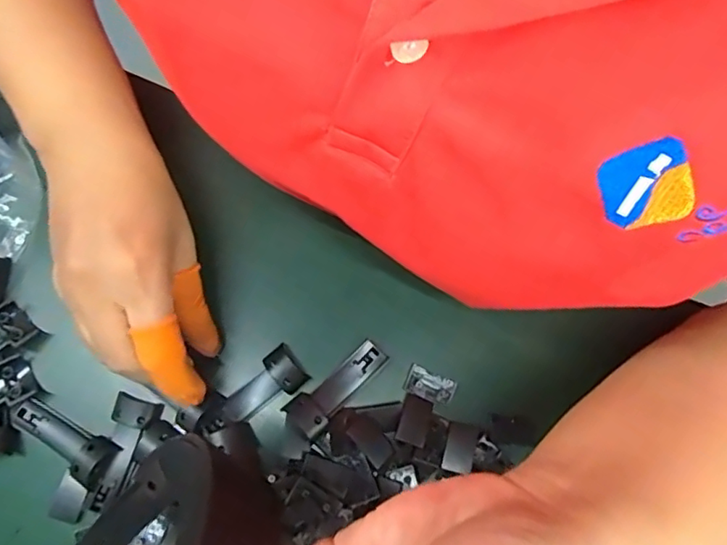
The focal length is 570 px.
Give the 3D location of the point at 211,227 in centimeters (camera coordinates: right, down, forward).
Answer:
(-9.4, -2.8, 34.8)

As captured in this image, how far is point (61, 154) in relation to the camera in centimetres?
27.3

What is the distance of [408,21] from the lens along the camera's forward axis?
0.578 feet

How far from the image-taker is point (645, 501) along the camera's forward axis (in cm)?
16.7

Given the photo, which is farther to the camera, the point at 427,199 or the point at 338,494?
the point at 338,494

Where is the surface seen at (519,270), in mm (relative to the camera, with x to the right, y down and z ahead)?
(58, -1, 222)

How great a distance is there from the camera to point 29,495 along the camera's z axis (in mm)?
299

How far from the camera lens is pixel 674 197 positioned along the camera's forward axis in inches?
6.85

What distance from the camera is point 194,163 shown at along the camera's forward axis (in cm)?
33.8

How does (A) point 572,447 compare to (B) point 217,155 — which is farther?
(B) point 217,155

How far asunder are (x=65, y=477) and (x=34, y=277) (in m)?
0.117

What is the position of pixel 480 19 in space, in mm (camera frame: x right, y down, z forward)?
(31, -67, 156)

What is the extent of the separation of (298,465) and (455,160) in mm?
185

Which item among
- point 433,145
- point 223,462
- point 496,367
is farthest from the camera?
point 496,367

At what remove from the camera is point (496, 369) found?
33.2 centimetres

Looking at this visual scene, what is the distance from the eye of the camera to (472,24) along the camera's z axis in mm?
158

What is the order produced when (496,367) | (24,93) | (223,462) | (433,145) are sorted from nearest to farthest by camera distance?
(223,462) < (433,145) < (24,93) < (496,367)

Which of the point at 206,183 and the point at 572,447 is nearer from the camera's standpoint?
the point at 572,447

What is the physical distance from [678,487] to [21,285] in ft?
1.089

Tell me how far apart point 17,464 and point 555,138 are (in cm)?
31.5

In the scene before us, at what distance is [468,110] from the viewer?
0.613ft

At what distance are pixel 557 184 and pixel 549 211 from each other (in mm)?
11

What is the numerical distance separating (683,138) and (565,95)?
33 mm
